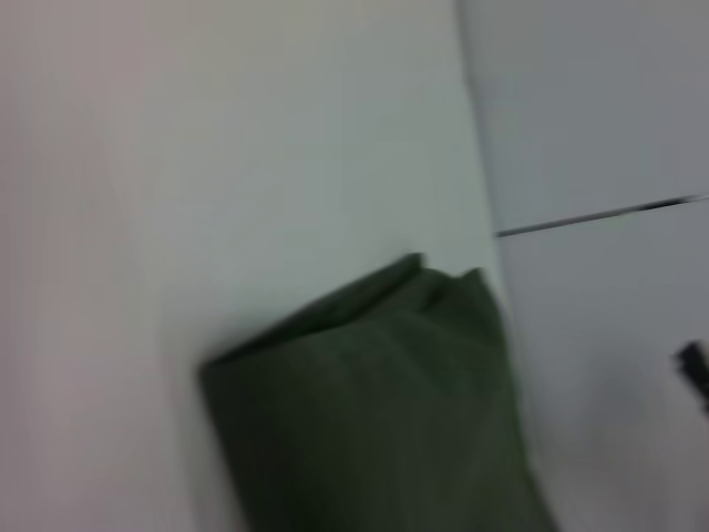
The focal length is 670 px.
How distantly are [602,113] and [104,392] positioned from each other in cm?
67.5

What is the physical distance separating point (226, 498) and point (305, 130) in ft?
0.572

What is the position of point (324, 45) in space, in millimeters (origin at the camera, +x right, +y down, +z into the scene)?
(-12, -120, 363)

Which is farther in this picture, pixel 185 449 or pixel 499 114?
pixel 499 114

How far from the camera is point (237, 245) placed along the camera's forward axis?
0.242 metres

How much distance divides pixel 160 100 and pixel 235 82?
0.055m

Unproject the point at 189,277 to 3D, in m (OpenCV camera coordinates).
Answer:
(-0.049, 0.002, 0.213)

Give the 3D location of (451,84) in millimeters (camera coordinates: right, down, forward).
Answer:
(106, -188, 686)

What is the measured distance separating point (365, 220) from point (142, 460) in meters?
0.217

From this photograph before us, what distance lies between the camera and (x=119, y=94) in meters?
0.196

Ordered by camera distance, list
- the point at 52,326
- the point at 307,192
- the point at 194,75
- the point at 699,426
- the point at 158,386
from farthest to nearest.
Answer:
the point at 699,426 → the point at 307,192 → the point at 194,75 → the point at 158,386 → the point at 52,326

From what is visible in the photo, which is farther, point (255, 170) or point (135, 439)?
point (255, 170)

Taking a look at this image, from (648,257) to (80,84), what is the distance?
25.20 inches

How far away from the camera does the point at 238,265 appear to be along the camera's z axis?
0.790ft

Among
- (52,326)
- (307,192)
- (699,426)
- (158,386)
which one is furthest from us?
(699,426)

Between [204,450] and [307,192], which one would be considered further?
[307,192]

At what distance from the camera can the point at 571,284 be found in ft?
2.376

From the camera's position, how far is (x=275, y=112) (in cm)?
29.1

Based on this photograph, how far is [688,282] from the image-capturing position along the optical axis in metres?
0.681

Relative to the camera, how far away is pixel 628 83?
717 millimetres

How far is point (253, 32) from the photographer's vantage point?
286mm

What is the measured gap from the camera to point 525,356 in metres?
0.741

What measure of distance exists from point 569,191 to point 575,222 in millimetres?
35
